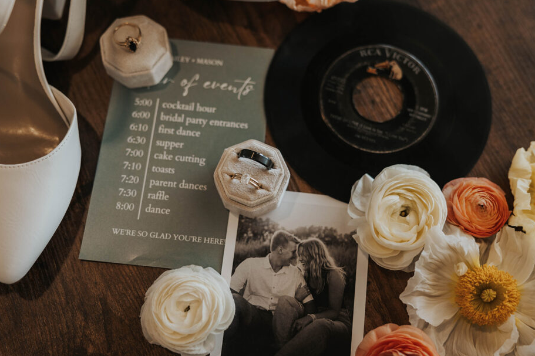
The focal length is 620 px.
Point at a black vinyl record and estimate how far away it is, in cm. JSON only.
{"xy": [396, 59], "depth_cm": 47.1}
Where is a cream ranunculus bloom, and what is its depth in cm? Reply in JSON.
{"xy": [396, 214], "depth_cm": 42.7}
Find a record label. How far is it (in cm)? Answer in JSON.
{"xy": [398, 75], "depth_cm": 47.0}
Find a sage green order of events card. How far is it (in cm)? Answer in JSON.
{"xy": [174, 158], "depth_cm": 46.4}
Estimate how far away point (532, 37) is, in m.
0.477
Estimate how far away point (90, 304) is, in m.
0.441
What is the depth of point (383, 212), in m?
0.418
